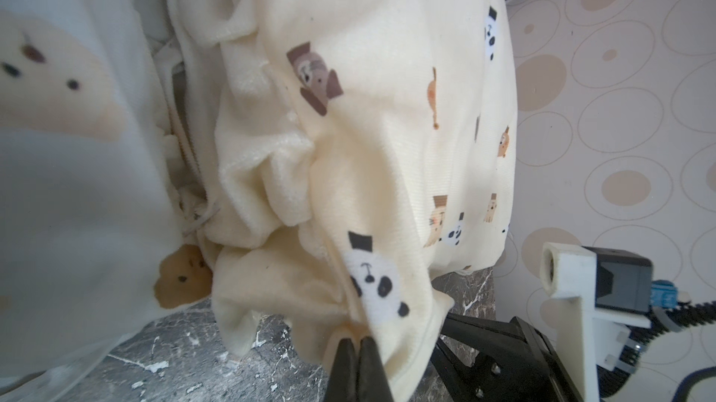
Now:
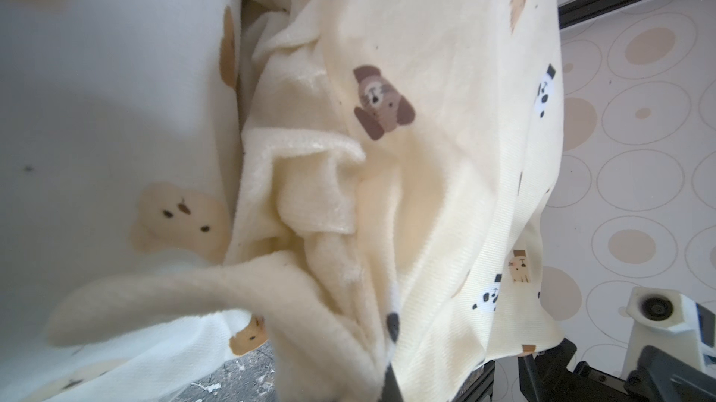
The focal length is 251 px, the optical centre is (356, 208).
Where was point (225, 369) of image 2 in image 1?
[172, 344]
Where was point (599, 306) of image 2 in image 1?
hidden
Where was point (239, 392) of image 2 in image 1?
[195, 373]
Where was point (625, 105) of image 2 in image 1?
[591, 51]
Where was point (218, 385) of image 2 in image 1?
[165, 363]
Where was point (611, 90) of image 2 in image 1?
[575, 40]
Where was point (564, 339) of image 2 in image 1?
hidden
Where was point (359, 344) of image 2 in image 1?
moved
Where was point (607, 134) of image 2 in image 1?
[579, 83]
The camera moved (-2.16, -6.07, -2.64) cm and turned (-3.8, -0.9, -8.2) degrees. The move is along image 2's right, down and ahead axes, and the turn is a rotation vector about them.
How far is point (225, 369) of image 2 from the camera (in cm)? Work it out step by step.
Same point in image 1: (172, 344)
Lens distortion: small, but non-square pixels can throw off triangulation
Depth by eye ≈ 18.3 cm
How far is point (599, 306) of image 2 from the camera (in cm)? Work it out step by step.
Same point in image 1: hidden, so can't triangulate
Depth by eye ≈ 49.6 cm
